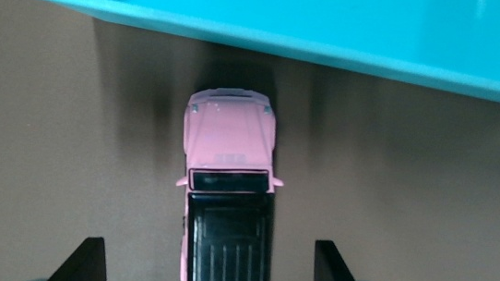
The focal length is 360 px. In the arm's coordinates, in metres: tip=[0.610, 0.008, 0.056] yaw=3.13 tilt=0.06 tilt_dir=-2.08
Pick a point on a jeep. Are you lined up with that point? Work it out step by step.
Jeep: pixel (227, 238)
Where the gripper would land: (213, 238)
Offset right in the image ≈ 0.007 m
Offset up in the image ≈ 0.000 m
Image right, in the arm's axes = (cos(yaw), sin(yaw)) = (cos(3.13), sin(3.13)) = (-1.000, 0.012)
Image up, in the arm's axes = (-sin(yaw), cos(yaw)) = (-0.012, -1.000)
Move = offset right × image right + offset up × image up = 0.007 × (-1.000, 0.012) + 0.000 × (-0.012, -1.000) = (-0.007, 0.000) m
Target = tip + move = (0.610, 0.008) + (-0.007, 0.000) = (0.603, 0.008) m
Distance to move = √((-0.007)² + 0.000²) = 0.007 m
Lined up (within 0.02 m)? 0.007 < 0.02, so yes
